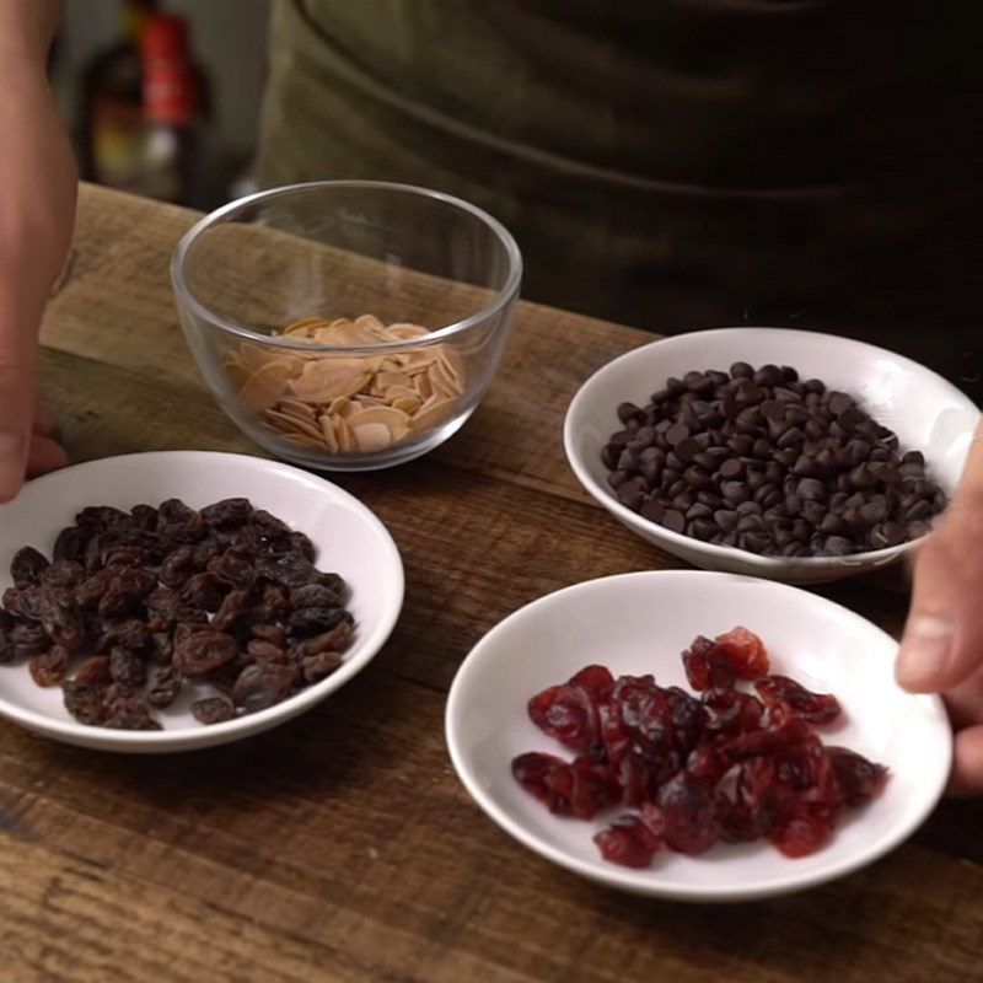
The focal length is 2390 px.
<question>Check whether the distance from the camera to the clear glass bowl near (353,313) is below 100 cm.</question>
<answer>yes</answer>
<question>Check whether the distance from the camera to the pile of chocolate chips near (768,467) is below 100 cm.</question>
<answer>yes</answer>
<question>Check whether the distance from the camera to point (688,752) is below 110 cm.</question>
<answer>yes</answer>
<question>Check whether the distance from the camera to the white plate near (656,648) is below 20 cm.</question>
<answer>no</answer>
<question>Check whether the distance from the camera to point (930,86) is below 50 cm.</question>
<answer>no</answer>
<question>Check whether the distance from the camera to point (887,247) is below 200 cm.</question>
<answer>yes</answer>
